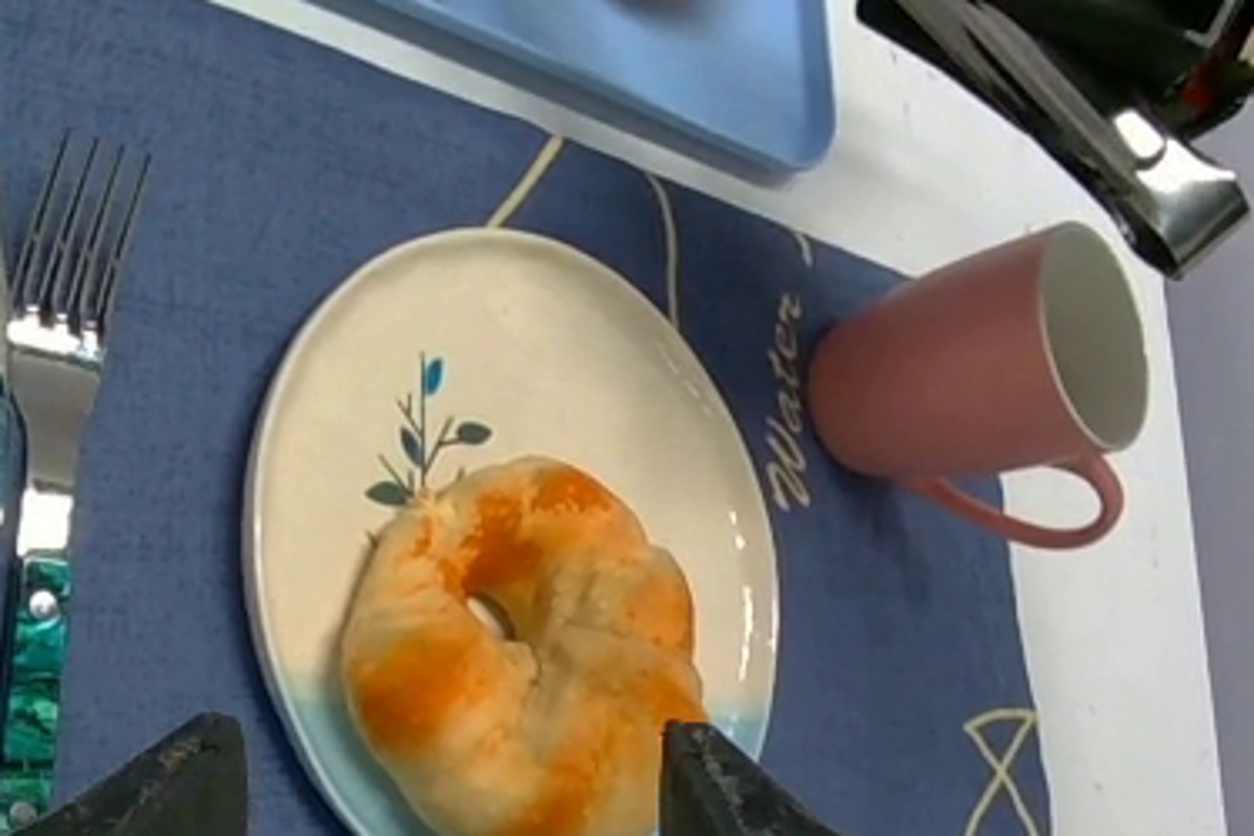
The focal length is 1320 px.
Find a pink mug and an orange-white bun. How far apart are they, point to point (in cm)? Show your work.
Pink mug: at (1001, 362), depth ≈ 44.2 cm
Orange-white bun: at (516, 740), depth ≈ 33.6 cm
Difference in the image plane ≈ 20.2 cm
Depth difference = 44.2 - 33.6 = 10.6 cm
Straight-line distance = √(difference in the image plane² + depth difference²) = √(20.2² + 10.6²) = 22.8 cm
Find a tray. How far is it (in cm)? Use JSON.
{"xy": [727, 68], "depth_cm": 50.3}
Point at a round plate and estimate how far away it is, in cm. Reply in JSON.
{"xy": [473, 352], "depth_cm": 39.3}
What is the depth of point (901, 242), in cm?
57.6
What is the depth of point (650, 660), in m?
0.353
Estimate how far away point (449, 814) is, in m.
0.334
